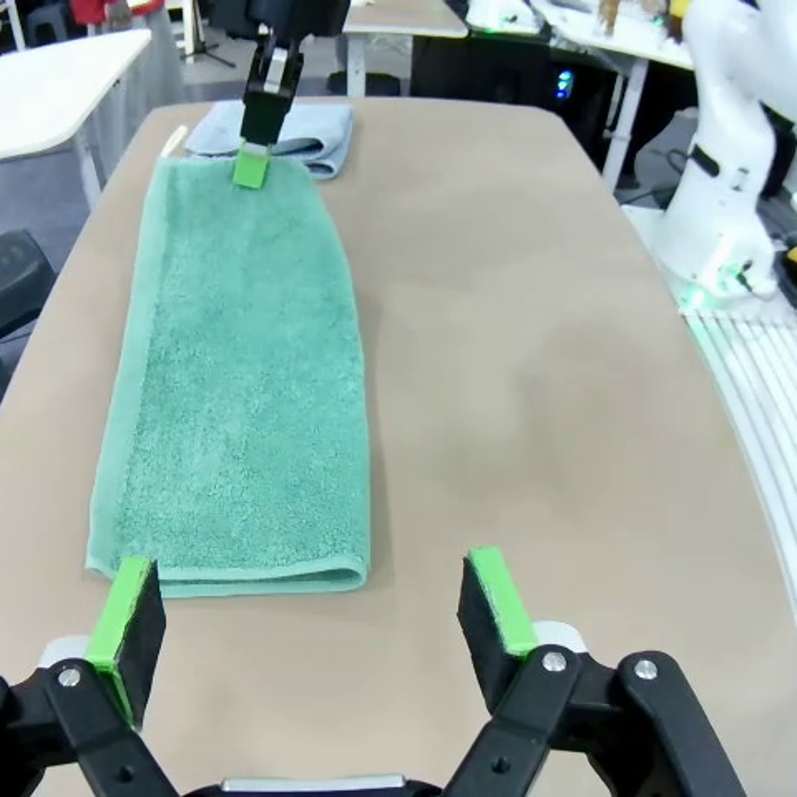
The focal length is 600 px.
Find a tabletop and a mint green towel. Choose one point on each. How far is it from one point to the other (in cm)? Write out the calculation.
Tabletop: pixel (530, 366), depth ≈ 45.4 cm
Mint green towel: pixel (239, 382), depth ≈ 44.0 cm
Difference in the image plane ≈ 22.5 cm
Depth difference = 45.4 - 44.0 = 1.4 cm
Straight-line distance = sqrt(difference in the image plane^2 + depth difference^2) = sqrt(22.5^2 + 1.4^2) = 22.5 cm
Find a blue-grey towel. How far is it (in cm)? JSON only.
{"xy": [314, 140], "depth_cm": 64.2}
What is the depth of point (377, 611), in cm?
33.9
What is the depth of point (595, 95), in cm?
220.4
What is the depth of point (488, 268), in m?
0.531
